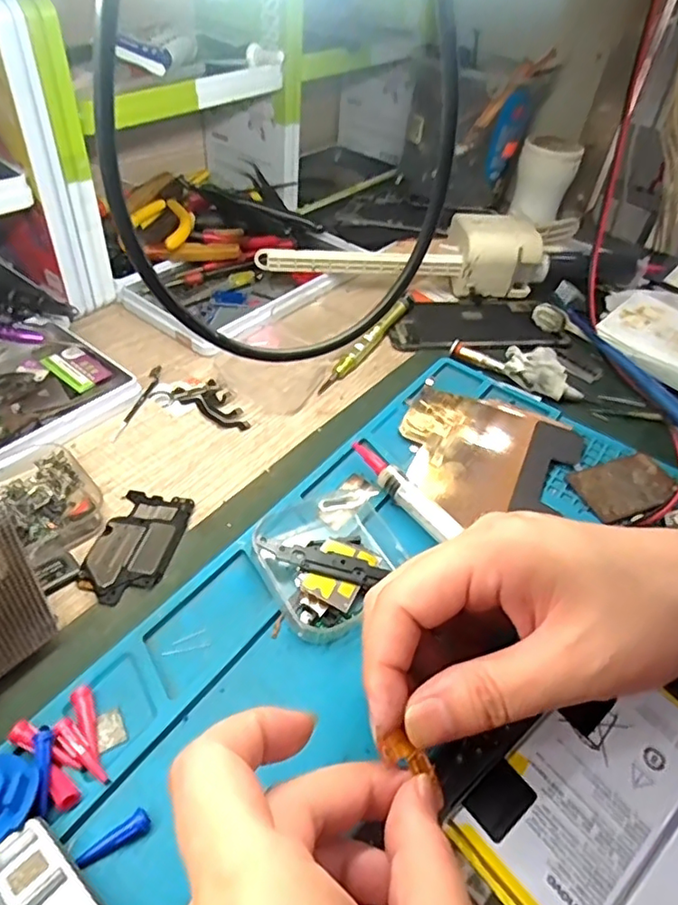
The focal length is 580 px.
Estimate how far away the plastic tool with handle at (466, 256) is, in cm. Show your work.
Edges: (256, 252), (550, 266)
Actual size ≈ 24.2 cm
Size in pixels = √((550 − 256)² + (266 − 252)²) = 294 px
Distance = focal length × actual size / size in pixels = 580 × 24.2 / 294 = 47.7 cm
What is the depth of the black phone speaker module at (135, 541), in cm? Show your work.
Edges: (159, 496), (104, 605)
Actual size ≈ 5.9 cm
Size in pixels = √((159 − 104)² + (605 − 496)²) = 122 px
Distance = focal length × actual size / size in pixels = 580 × 5.9 / 122 = 28.0 cm
